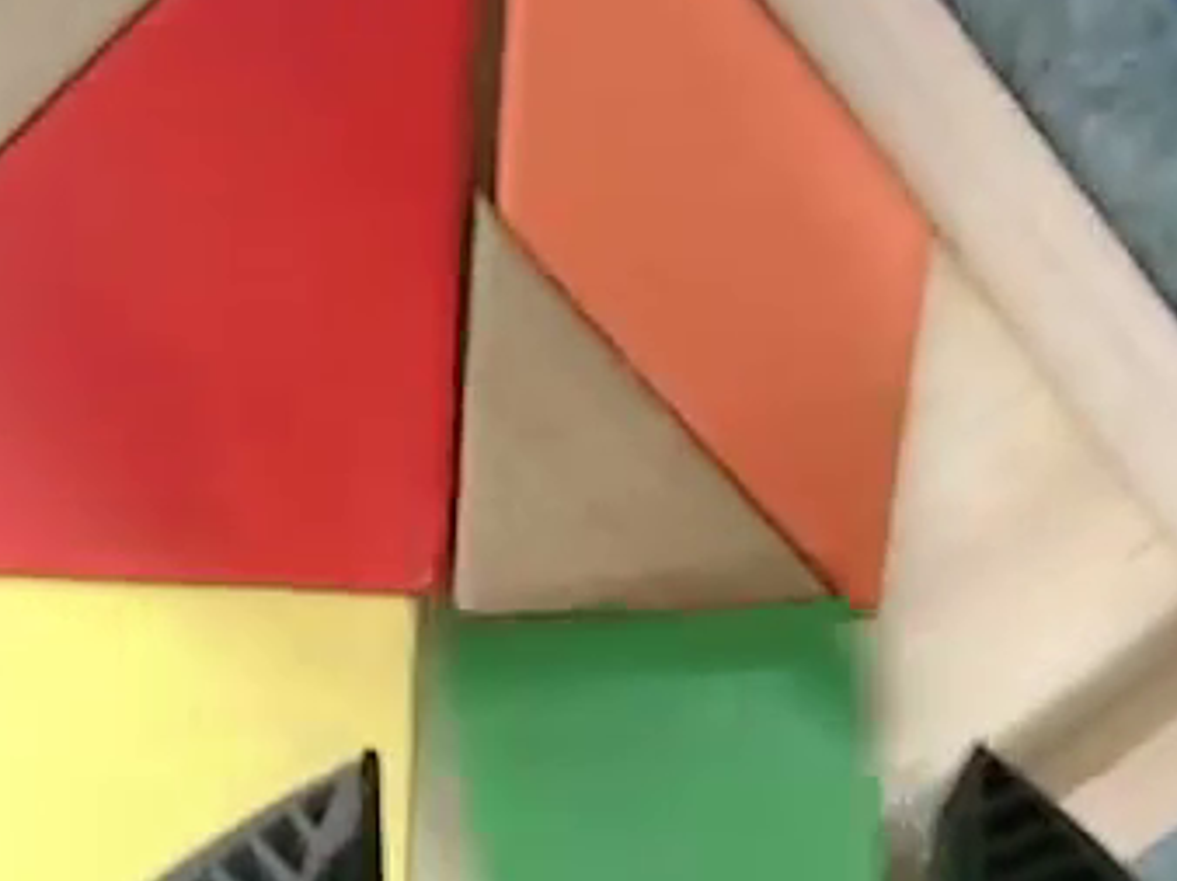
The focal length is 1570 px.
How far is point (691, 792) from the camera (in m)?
0.145
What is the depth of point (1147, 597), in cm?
14.6
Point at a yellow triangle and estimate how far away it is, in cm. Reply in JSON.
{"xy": [57, 733], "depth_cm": 14.1}
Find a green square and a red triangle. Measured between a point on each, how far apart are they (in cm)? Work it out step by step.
Green square: pixel (666, 767), depth ≈ 14.4 cm
Red triangle: pixel (158, 356), depth ≈ 12.6 cm
Offset across the image ≈ 5.5 cm
Depth offset = 14.4 − 12.6 = 1.8 cm
Total distance = √(offset across the image² + depth offset²) = √(5.5² + 1.8²) = 5.8 cm
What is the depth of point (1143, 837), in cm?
15.9
